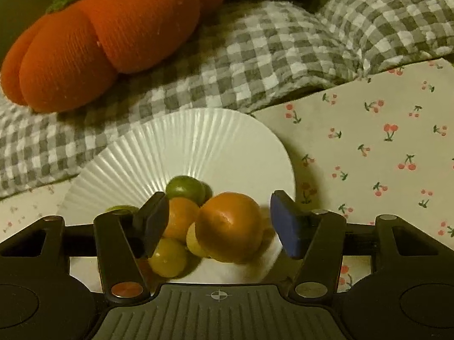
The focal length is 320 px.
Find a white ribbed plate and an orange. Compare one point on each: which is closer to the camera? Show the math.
White ribbed plate: at (227, 150), depth ≈ 26.2 cm
Orange: at (230, 225), depth ≈ 16.9 cm
Compare the depths: 16.9 < 26.2
Closer: orange
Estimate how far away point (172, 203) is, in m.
0.225
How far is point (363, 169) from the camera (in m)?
0.224
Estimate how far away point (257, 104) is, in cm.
29.5
